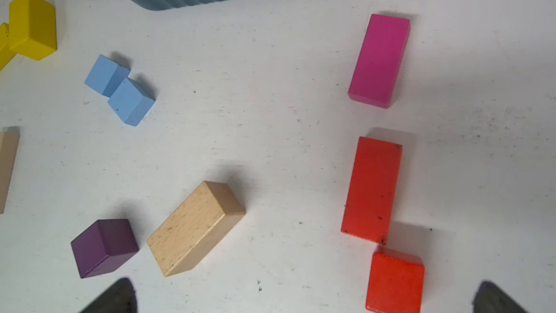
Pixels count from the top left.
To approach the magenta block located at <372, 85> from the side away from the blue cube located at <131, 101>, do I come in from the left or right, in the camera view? right
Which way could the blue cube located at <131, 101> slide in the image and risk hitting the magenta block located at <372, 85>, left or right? right
